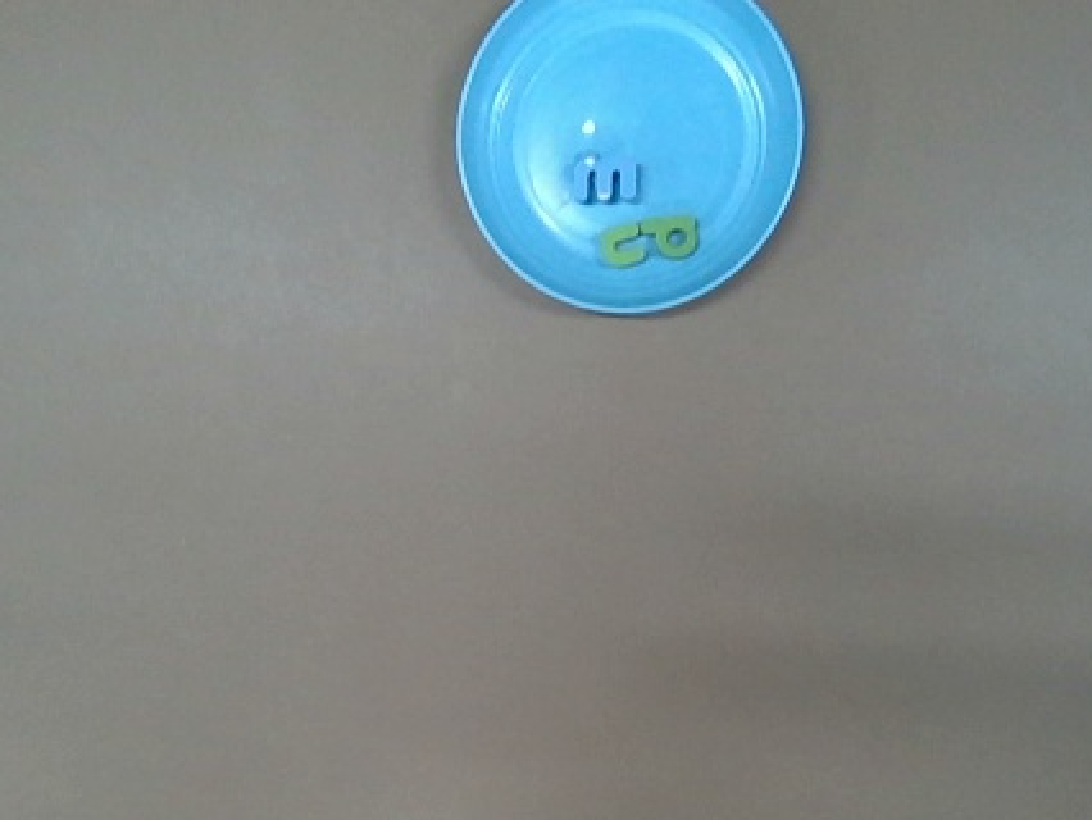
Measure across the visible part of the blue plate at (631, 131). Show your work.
Actual size ~ 20.1 cm
Edges: (457, 133), (806, 133)
Size in the image = 806 - 457 = 349 px
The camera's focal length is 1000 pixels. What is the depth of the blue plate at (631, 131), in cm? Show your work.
Depth = focal length * actual size / size in the image = 1000 * 20.1 / 349 = 57.6 cm
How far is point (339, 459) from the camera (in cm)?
63.9
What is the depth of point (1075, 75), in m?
0.573
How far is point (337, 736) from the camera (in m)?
0.671
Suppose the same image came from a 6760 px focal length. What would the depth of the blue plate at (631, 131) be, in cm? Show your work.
Depth = focal length * actual size / size in the image = 6760 * 20.1 / 349 = 389.3 cm
